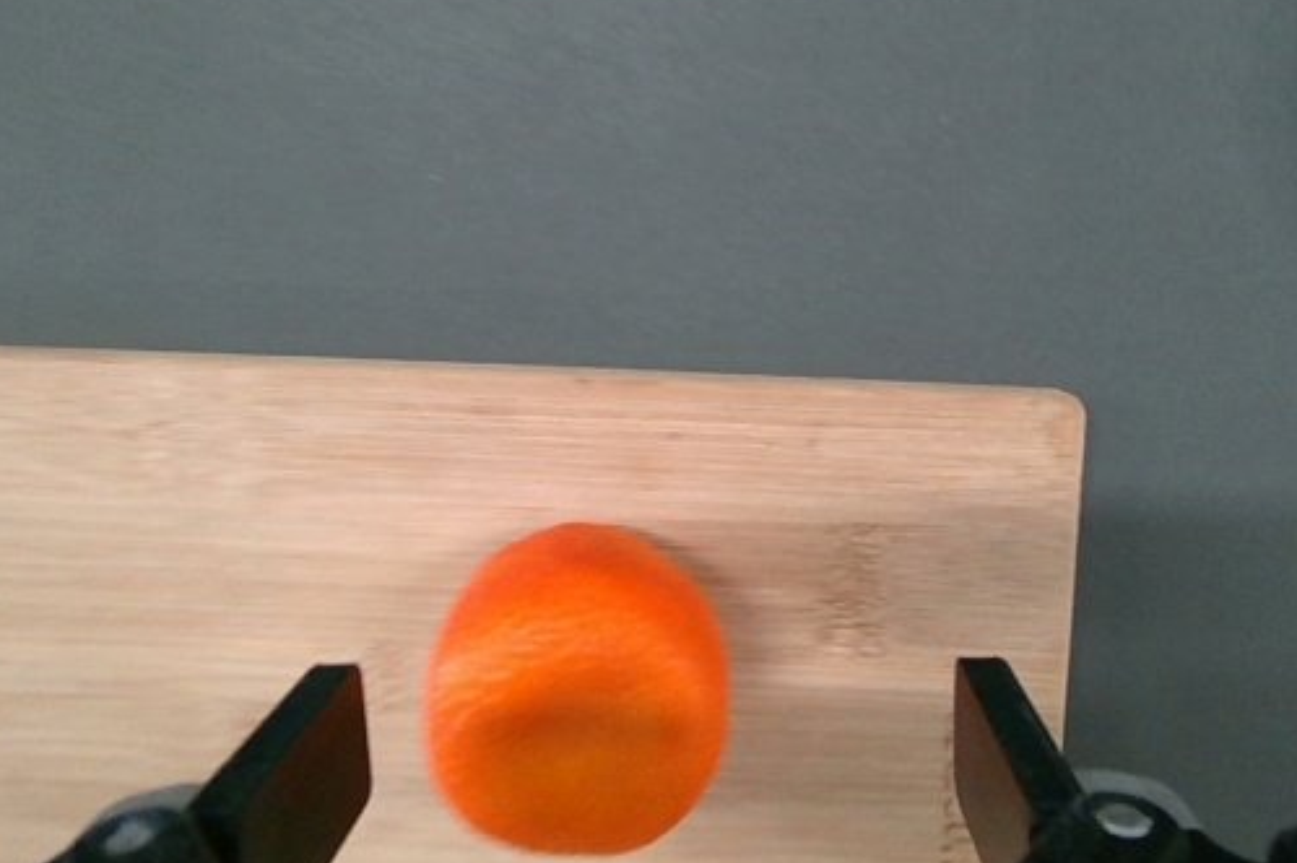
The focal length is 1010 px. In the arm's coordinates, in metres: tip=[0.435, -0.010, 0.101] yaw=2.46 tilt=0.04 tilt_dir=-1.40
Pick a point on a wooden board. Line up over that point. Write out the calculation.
Wooden board: pixel (201, 489)
Spot straight below the gripper: (689, 608)
Gap right in the image ~ -0.131 m
Gap up in the image ~ 0.020 m
Image right, in the arm's axes = (cos(yaw), sin(yaw)) = (cos(2.46), sin(2.46)) = (-0.777, 0.630)
Image up, in the arm's axes = (-sin(yaw), cos(yaw)) = (-0.630, -0.777)
Move = gap right * image right + gap up * image up = -0.131 * (-0.777, 0.630) + 0.020 * (-0.630, -0.777) = (0.089, -0.098) m
Target = tip + move = (0.435, -0.010) + (0.089, -0.098) = (0.524, -0.108) m
Distance to move = sqrt(0.089**2 + (-0.098)**2) = 0.132 m
Lined up already (within 0.02 m)? 0.132 >= 0.02, so no
